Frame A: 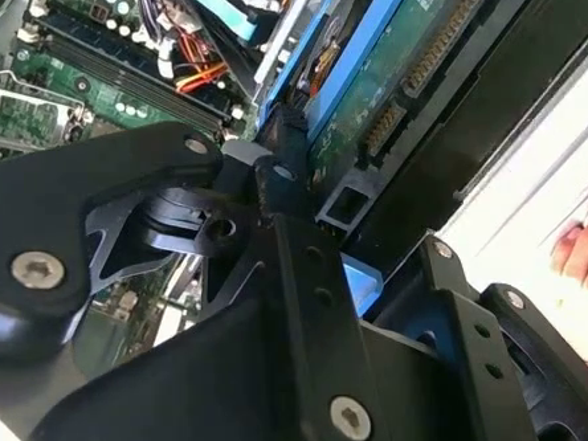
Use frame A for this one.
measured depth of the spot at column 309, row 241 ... 9.3 cm
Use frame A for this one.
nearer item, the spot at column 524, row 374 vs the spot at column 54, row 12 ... The spot at column 524, row 374
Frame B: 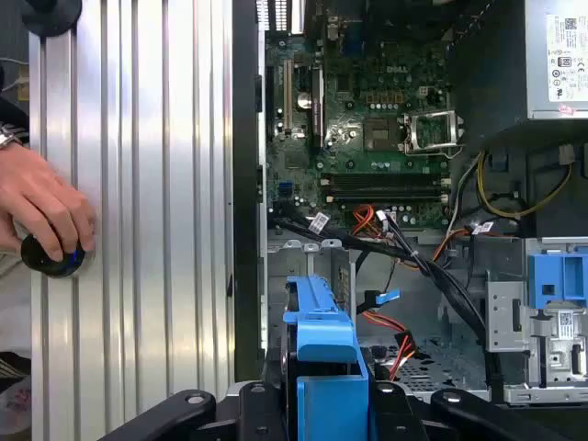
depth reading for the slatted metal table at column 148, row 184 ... 46.6 cm
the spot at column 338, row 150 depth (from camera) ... 45.5 cm
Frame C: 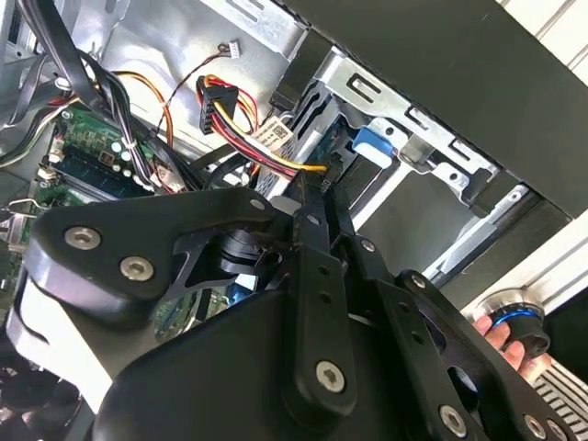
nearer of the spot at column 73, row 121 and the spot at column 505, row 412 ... The spot at column 505, row 412
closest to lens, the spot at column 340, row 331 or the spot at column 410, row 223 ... The spot at column 340, row 331
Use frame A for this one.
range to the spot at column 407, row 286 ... 11.5 cm
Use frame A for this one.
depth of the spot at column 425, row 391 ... 8.3 cm
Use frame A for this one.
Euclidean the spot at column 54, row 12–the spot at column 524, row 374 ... 34.2 cm
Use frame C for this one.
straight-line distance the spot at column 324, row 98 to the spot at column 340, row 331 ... 14.3 cm
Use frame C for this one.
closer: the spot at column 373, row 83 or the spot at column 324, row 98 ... The spot at column 373, row 83
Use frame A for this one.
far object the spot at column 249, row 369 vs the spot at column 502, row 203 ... The spot at column 502, row 203
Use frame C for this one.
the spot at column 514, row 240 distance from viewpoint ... 15.2 cm
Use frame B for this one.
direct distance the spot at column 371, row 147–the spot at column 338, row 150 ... 4.1 cm
